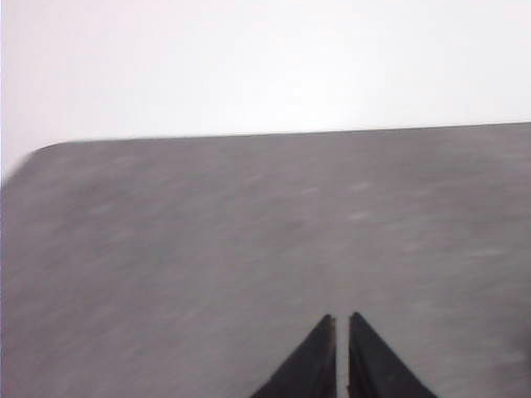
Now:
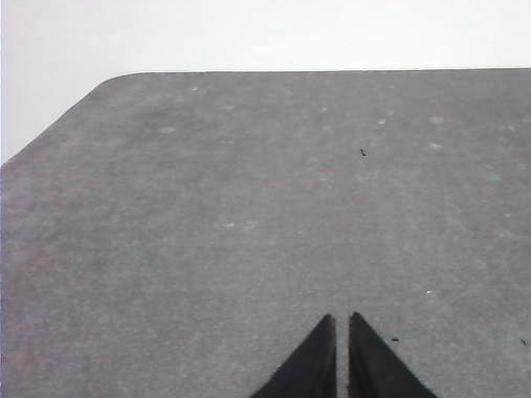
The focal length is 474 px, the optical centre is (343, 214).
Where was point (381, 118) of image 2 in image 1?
[308, 187]
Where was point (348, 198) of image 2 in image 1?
[282, 277]
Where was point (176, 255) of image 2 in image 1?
[121, 353]
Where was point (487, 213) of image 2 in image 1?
[405, 285]
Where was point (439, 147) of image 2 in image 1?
[361, 216]
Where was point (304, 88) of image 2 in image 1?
[235, 154]
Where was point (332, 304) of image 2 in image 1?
hidden
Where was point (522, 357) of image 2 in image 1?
out of view
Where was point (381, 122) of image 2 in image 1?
[308, 190]
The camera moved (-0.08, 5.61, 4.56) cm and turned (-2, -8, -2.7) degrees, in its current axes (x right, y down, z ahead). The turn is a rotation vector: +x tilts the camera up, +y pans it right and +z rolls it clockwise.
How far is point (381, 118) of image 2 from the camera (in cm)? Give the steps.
Same point in image 1: (308, 187)
Lens distortion: small
Corrected for the turn = (308, 187) rotated by (2, 8, 2.7) degrees = (376, 170)
Disparity in y = 170 - 118 = 52 px
Pixels from centre = 170 - 214 = -44 px
Depth = (focal length * move down - pixels from centre * move ahead) / disparity = (474 * 5.61 - (-44) * 4.56) / 52 = (2659.14 - (-200.64)) / 52 = 2859.78 / 52 = 55.0 cm
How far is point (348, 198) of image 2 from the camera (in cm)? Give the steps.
Same point in image 1: (282, 277)
Lens distortion: small
Corrected for the turn = (282, 277) rotated by (2, 8, 2.7) degrees = (346, 258)
Disparity in y = 258 - 198 = 60 px
Pixels from centre = 258 - 214 = 44 px
Depth = (focal length * move down - pixels from centre * move ahead) / disparity = (474 * 5.61 - 44 * 4.56) / 60 = (2659.14 - 200.64) / 60 = 2458.5 / 60 = 41.0 cm
